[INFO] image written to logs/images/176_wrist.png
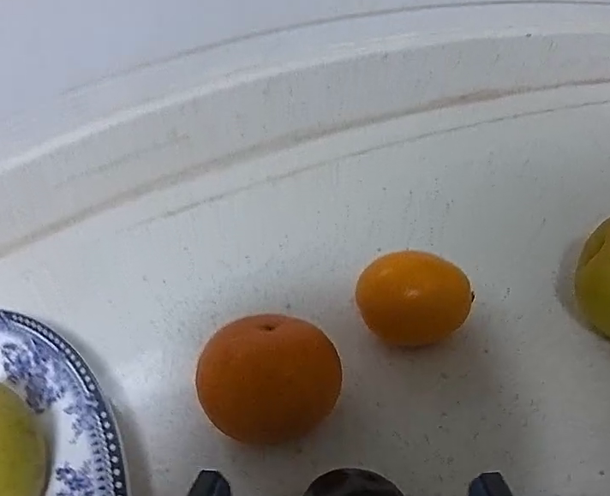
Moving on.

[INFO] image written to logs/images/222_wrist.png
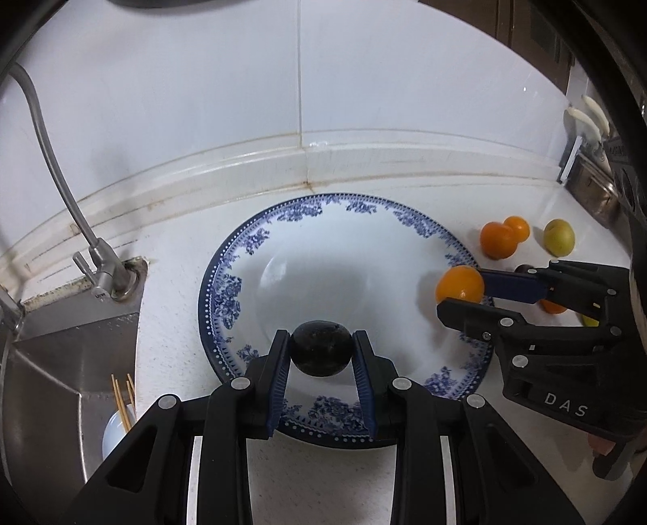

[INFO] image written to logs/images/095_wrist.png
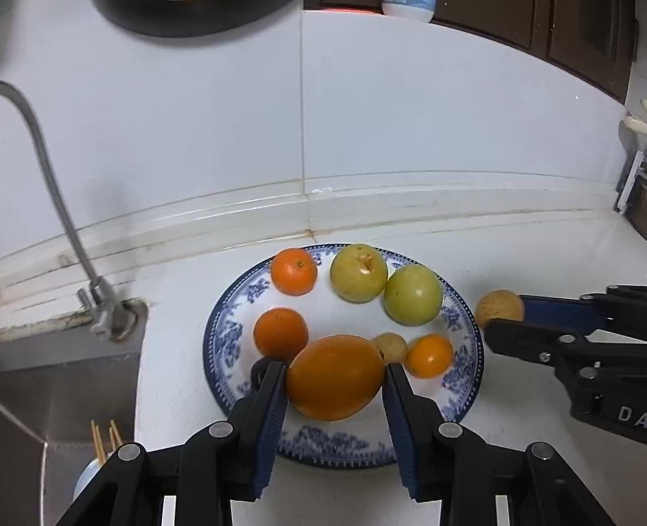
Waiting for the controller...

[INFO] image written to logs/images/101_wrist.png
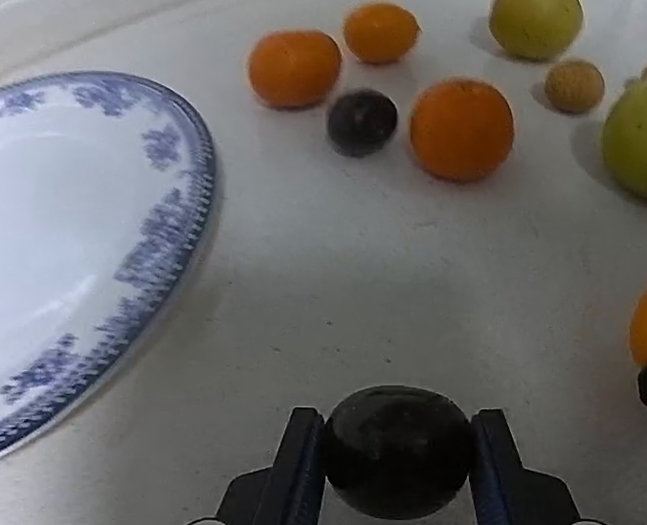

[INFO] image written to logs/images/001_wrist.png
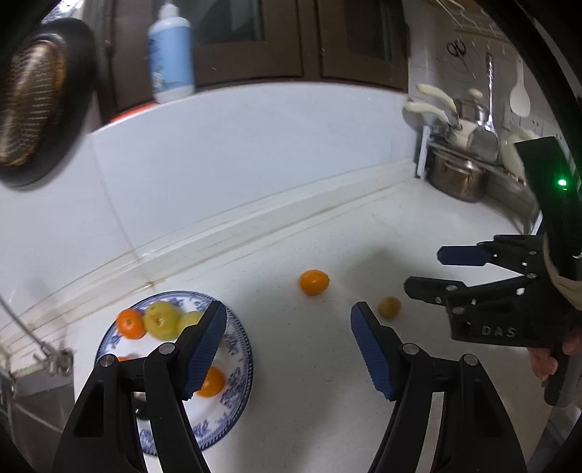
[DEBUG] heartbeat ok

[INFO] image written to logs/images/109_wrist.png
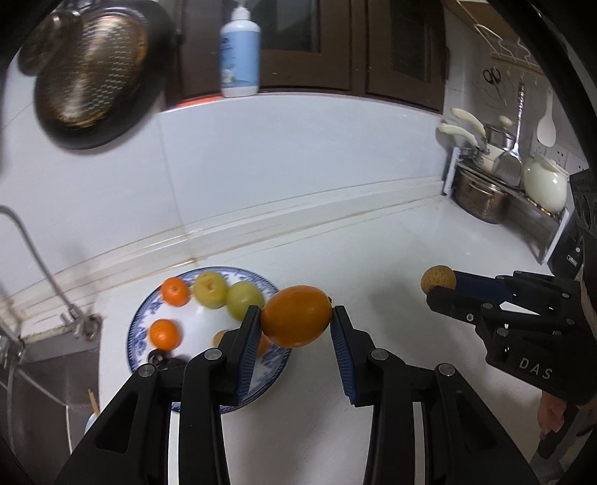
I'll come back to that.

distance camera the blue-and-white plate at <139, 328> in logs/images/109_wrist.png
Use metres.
About 0.23 metres

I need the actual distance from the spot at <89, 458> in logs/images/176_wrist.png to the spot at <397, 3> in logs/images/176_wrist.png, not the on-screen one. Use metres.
About 0.26 metres

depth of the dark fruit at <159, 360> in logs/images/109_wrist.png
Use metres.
About 0.19 metres

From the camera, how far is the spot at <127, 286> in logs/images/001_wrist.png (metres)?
About 0.28 metres

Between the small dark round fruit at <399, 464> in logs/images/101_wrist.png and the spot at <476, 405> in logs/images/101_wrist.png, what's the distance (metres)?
About 0.07 metres

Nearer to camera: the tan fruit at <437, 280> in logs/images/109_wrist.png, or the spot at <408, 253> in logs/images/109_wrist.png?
The tan fruit at <437, 280> in logs/images/109_wrist.png

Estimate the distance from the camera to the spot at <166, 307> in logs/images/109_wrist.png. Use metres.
About 0.27 metres

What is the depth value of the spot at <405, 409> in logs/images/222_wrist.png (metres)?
About 0.07 metres

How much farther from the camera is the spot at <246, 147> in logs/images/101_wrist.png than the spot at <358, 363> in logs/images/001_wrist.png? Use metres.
0.05 metres

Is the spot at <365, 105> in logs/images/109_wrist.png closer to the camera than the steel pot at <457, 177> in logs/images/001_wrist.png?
Yes

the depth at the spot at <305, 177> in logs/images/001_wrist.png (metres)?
About 0.38 metres

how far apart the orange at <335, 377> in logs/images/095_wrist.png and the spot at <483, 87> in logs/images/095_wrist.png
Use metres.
About 0.37 metres

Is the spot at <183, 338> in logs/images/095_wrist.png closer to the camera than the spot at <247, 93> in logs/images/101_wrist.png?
Yes

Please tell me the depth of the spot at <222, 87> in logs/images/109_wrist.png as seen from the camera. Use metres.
About 0.26 metres

